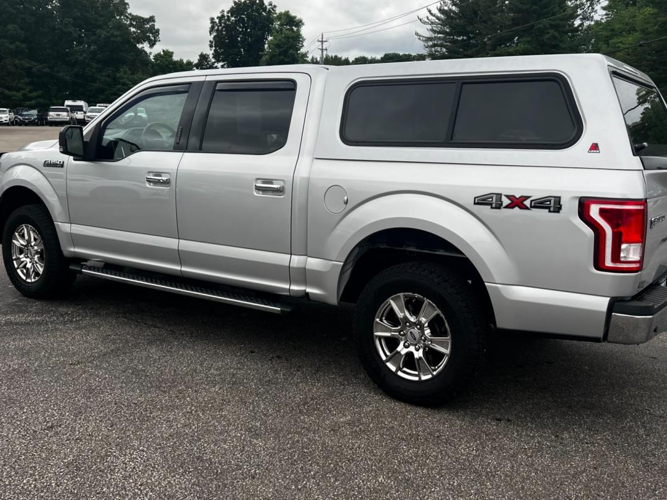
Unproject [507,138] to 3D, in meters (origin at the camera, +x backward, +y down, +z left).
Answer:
(-3.40, -0.61, -0.95)

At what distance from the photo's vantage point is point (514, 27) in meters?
45.2

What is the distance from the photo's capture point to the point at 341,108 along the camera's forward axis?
4026mm

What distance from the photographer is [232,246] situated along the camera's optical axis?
14.4 feet

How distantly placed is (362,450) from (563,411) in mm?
1291

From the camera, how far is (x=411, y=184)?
11.9 feet

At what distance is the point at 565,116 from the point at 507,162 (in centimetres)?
38

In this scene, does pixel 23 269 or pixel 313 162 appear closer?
pixel 313 162

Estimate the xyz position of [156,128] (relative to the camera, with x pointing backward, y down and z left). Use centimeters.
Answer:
(-491, -93, 135)

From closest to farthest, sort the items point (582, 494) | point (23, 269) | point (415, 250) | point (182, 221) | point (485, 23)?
point (582, 494) → point (415, 250) → point (182, 221) → point (23, 269) → point (485, 23)

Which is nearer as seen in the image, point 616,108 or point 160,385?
point 616,108

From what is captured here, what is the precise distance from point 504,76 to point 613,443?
2047mm

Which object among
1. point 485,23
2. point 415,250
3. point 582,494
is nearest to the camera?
point 582,494

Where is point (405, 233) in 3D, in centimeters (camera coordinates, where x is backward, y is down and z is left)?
(-378, -10, -43)

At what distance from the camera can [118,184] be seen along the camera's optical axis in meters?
4.95

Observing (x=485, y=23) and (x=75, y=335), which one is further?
(x=485, y=23)

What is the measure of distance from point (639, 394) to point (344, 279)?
78.7 inches

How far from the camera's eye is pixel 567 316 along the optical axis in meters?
3.20

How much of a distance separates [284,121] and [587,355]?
2.79 m

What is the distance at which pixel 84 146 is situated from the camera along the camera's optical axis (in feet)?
16.4

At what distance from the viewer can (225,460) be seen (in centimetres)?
313

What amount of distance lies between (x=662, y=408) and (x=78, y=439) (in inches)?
130

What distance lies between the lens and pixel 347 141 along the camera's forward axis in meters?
3.96
